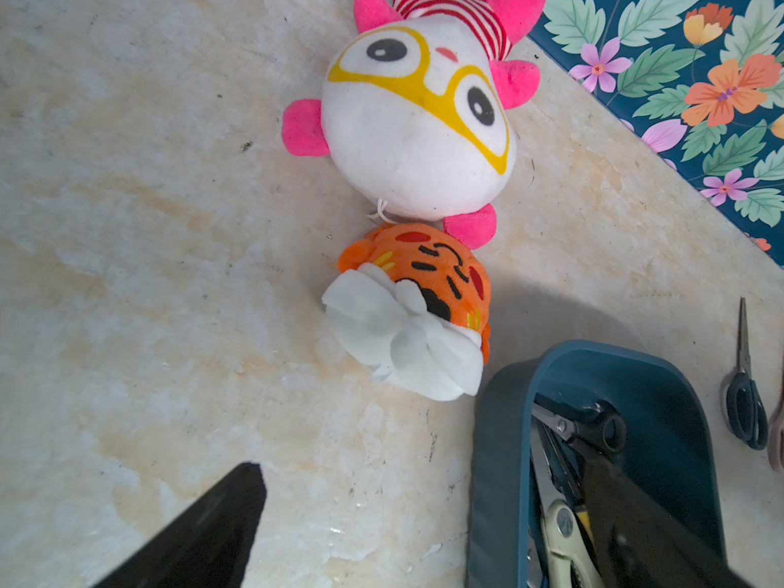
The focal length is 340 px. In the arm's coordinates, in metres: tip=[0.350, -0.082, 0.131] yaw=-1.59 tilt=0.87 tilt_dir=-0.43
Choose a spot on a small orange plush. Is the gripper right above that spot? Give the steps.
Small orange plush: pixel (417, 254)
Going straight down, the gripper lands at: (341, 439)
Gap right in the picture ≈ 0.022 m
Gap up in the picture ≈ 0.091 m
Picture right, in the arm's axes = (cos(yaw), sin(yaw)) = (cos(-1.59), sin(-1.59)) = (-0.019, -1.000)
Picture up, in the arm's axes = (-sin(yaw), cos(yaw)) = (1.000, -0.019)
Move = gap right × picture right + gap up × picture up = 0.022 × (-0.019, -1.000) + 0.091 × (1.000, -0.019) = (0.091, -0.024) m
Goal = tip + move = (0.350, -0.082) + (0.091, -0.024) = (0.441, -0.106) m
Distance to move = √(0.091² + (-0.024)²) = 0.094 m
Lined up (within 0.02 m)? 0.094 ≥ 0.02, so no
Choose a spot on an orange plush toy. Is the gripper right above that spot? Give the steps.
Orange plush toy: pixel (407, 300)
Going straight down, the gripper lands at: (341, 439)
Gap right in the picture ≈ 0.012 m
Gap up in the picture ≈ 0.063 m
Picture right, in the arm's axes = (cos(yaw), sin(yaw)) = (cos(-1.59), sin(-1.59)) = (-0.019, -1.000)
Picture up, in the arm's axes = (-sin(yaw), cos(yaw)) = (1.000, -0.019)
Move = gap right × picture right + gap up × picture up = 0.012 × (-0.019, -1.000) + 0.063 × (1.000, -0.019) = (0.063, -0.013) m
Goal = tip + move = (0.350, -0.082) + (0.063, -0.013) = (0.413, -0.095) m
Distance to move = √(0.063² + (-0.013)²) = 0.064 m
Lined up (within 0.02 m)? 0.064 ≥ 0.02, so no
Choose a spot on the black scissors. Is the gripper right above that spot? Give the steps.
Black scissors: pixel (744, 403)
Going straight down, the gripper lands at: (341, 439)
Gap right in the picture ≈ 0.428 m
Gap up in the picture ≈ 0.018 m
Picture right, in the arm's axes = (cos(yaw), sin(yaw)) = (cos(-1.59), sin(-1.59)) = (-0.019, -1.000)
Picture up, in the arm's axes = (-sin(yaw), cos(yaw)) = (1.000, -0.019)
Move = gap right × picture right + gap up × picture up = 0.428 × (-0.019, -1.000) + 0.018 × (1.000, -0.019) = (0.010, -0.428) m
Goal = tip + move = (0.350, -0.082) + (0.010, -0.428) = (0.360, -0.510) m
Distance to move = √(0.010² + (-0.428)²) = 0.428 m
Lined up (within 0.02 m)? 0.428 ≥ 0.02, so no
